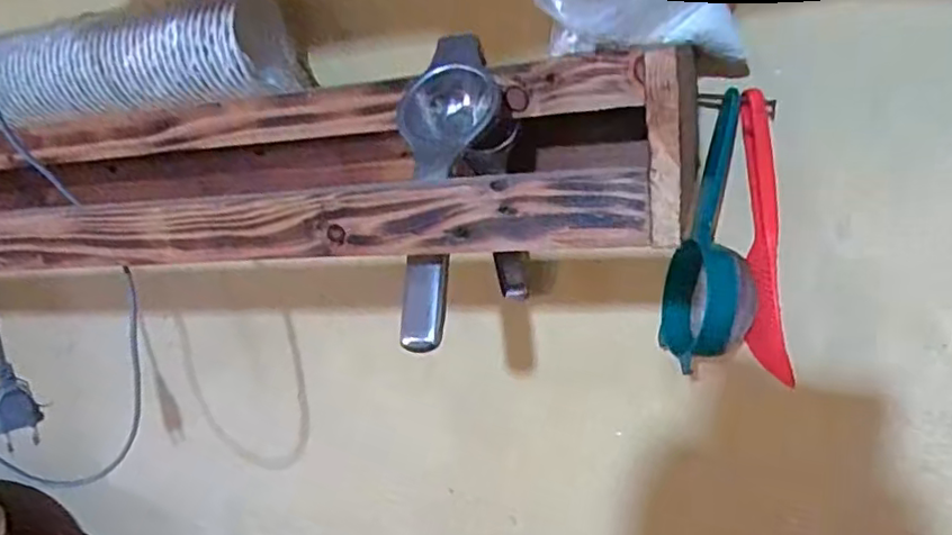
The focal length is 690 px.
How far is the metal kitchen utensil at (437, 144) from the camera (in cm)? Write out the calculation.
Endpoints: (479, 41), (401, 346)
Physical span ≈ 18.7 cm
Span in pixels = √((479 − 401)² + (346 − 41)²) = 315 px
Distance = focal length × physical span ÷ span in pixels = 690 × 18.7 ÷ 315 = 41.0 cm
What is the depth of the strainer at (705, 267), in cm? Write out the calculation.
Endpoints: (729, 88), (690, 374)
Physical span ≈ 19.3 cm
Span in pixels = √((729 − 690)² + (374 − 88)²) = 289 px
Distance = focal length × physical span ÷ span in pixels = 690 × 19.3 ÷ 289 = 46.1 cm
